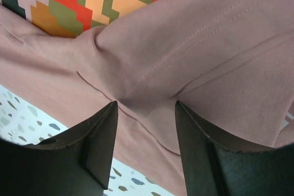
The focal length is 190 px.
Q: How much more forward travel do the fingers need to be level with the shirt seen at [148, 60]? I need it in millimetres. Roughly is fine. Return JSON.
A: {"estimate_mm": 20}
